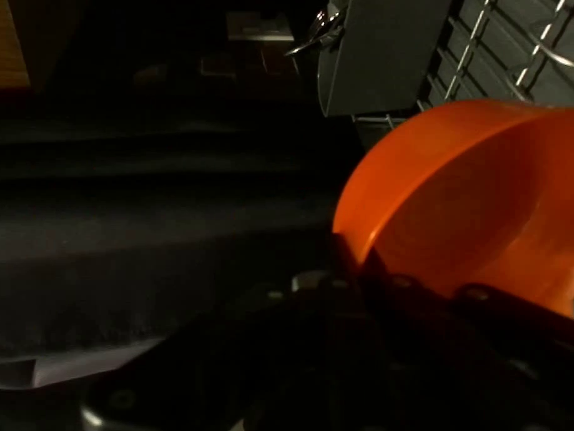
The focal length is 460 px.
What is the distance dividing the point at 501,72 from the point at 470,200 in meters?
0.255

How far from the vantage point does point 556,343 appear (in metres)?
0.106

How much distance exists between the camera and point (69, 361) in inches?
14.01

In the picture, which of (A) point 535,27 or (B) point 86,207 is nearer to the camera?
(A) point 535,27

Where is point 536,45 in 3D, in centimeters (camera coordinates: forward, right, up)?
(33.8, 17.7, 12.0)

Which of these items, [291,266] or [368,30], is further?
[368,30]

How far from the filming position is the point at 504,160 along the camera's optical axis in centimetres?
17.6

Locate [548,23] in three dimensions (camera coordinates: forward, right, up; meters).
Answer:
(0.328, 0.179, 0.132)

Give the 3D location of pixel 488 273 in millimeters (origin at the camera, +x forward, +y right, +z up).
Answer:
(205, 87, -25)

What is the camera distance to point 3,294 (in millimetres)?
335

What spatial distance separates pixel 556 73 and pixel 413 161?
0.258 m

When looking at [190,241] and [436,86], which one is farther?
[436,86]

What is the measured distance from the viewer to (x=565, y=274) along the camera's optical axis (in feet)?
0.623

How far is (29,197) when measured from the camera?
0.368 m

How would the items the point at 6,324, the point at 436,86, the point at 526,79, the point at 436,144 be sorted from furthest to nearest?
the point at 436,86 > the point at 526,79 > the point at 6,324 > the point at 436,144

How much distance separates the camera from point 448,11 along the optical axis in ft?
1.467

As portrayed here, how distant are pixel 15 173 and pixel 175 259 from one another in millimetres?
171

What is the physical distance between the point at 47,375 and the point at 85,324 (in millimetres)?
71

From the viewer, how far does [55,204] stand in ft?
1.199

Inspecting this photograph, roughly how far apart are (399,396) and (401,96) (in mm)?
473

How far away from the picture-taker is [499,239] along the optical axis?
202mm

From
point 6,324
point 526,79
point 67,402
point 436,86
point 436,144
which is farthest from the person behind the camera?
point 436,86

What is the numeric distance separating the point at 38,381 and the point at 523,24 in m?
0.482
